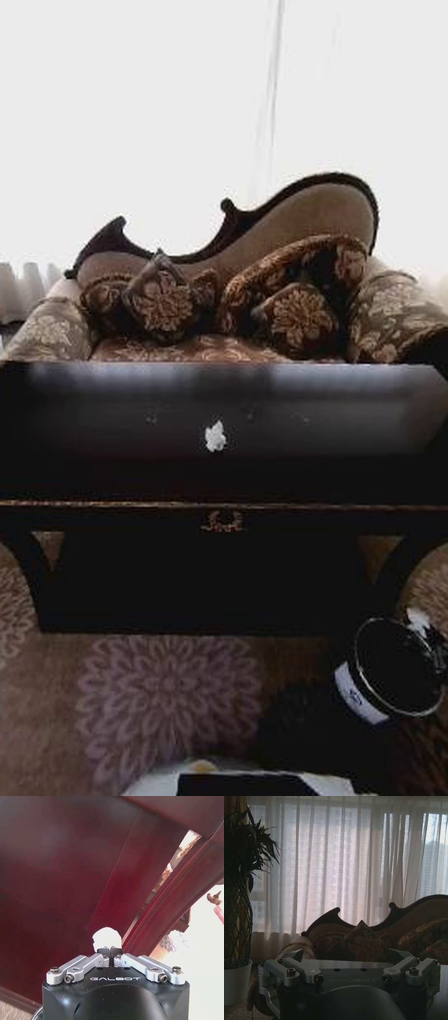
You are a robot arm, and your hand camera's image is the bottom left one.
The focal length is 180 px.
- Which one is deeper in the image, the spot at column 157, row 835 or the spot at column 108, row 909?
- the spot at column 108, row 909
- what is distance of the spot at column 184, row 818 to the camera
- approximately 11.0 inches
- depth of the spot at column 82, row 939
- approximately 34.3 inches
- From this vantage point, how far off is the spot at column 31, row 848?
- approximately 29.7 inches
- How far are the spot at column 108, row 909 and the spot at column 9, row 822 from each other?
- approximately 21.7 inches
- What's the z-distance of the spot at column 127, row 943 from the camera?
- approximately 18.2 inches
